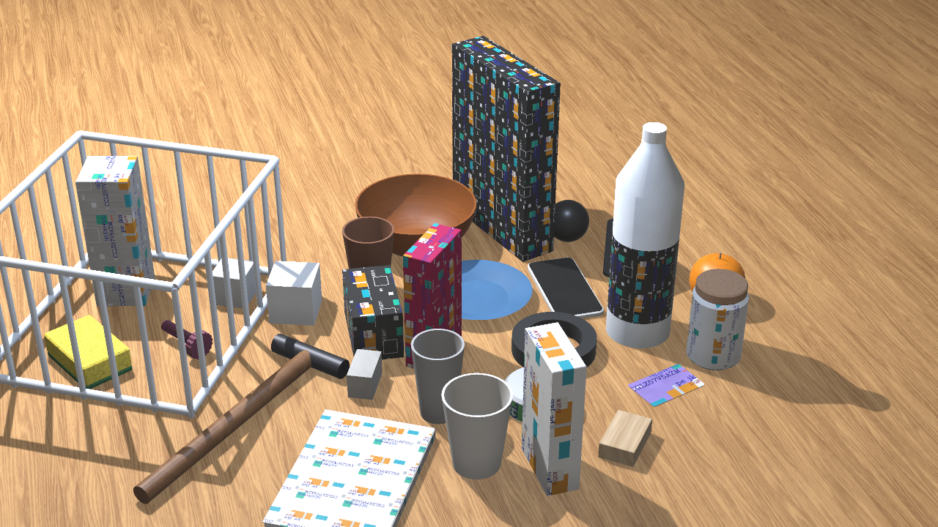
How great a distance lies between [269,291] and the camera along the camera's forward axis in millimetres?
1890

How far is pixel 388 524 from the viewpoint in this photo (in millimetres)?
1563

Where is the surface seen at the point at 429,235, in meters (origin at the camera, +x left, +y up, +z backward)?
(0.051, 0.036, -1.781)

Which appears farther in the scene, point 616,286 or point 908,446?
point 616,286

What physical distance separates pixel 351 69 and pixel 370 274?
83.2 centimetres

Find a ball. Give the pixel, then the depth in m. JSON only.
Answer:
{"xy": [570, 220], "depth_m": 2.060}

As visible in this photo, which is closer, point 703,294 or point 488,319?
point 703,294

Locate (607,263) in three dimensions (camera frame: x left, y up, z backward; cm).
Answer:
(-20.4, 0.1, -203.7)

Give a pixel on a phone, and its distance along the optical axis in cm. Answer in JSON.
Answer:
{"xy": [565, 288], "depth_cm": 198.1}

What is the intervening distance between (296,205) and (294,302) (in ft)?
1.088

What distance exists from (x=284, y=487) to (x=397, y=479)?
0.432ft

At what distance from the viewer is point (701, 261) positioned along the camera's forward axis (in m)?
1.935

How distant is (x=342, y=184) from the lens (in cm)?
225.1

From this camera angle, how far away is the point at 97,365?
5.853 feet

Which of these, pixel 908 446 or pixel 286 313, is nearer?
pixel 908 446

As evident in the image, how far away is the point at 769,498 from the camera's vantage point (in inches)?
63.86

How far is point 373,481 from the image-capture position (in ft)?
5.326

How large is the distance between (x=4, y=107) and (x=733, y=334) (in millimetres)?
1408

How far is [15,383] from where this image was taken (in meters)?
1.788
